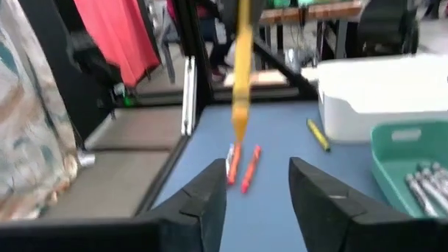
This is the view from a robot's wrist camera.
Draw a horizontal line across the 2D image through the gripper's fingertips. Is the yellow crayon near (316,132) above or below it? Above.
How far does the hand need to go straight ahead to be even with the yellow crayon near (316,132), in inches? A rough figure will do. 10 in.
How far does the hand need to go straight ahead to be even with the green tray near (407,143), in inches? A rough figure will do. 7 in.
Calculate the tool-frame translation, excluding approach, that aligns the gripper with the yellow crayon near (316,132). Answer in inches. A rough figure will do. 5 in to the right, then 3 in down.
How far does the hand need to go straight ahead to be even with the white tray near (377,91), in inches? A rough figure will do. 13 in.
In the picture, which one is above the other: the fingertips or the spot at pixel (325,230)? The fingertips.
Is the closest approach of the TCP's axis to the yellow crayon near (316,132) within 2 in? No.
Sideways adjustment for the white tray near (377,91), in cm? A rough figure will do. 25 cm to the right.
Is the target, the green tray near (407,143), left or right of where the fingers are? Right.
